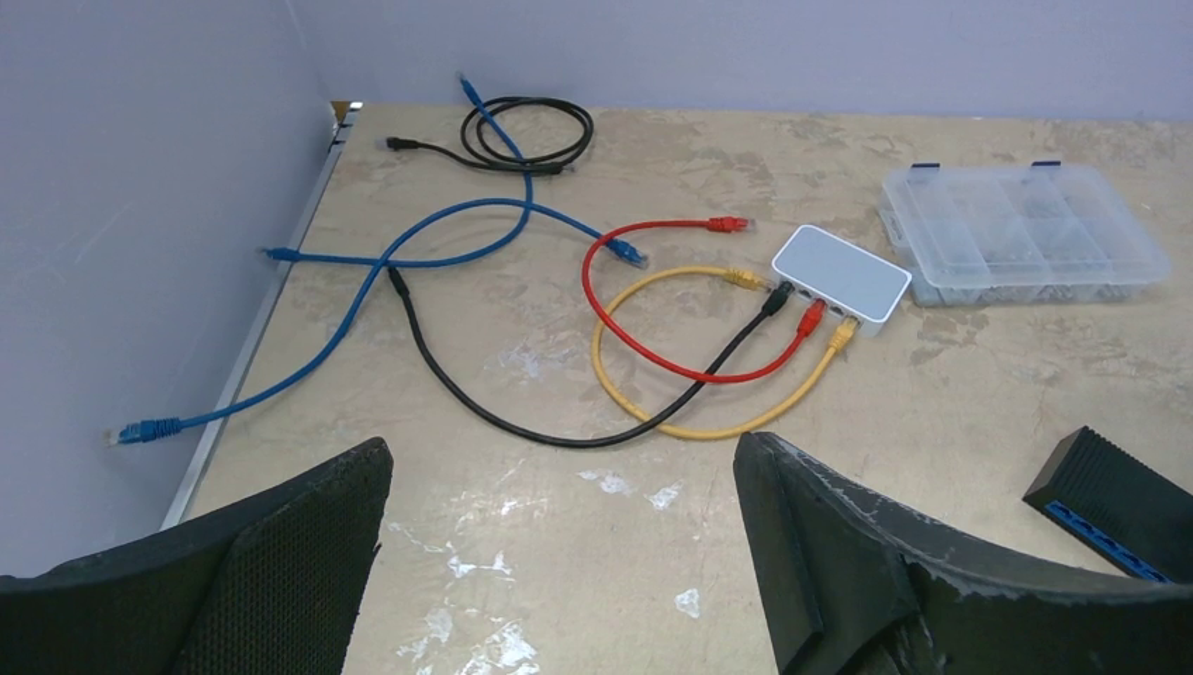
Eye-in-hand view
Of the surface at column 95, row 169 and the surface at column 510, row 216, the surface at column 95, row 169 is higher.
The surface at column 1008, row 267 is 3.9 cm above the table.
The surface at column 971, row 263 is 3.9 cm above the table.
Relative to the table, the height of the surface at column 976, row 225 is 3.9 cm.
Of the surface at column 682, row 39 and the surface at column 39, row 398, the surface at column 39, row 398 is higher.
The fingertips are 26.7 cm off the table.
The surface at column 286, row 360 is 0.0 cm above the table.
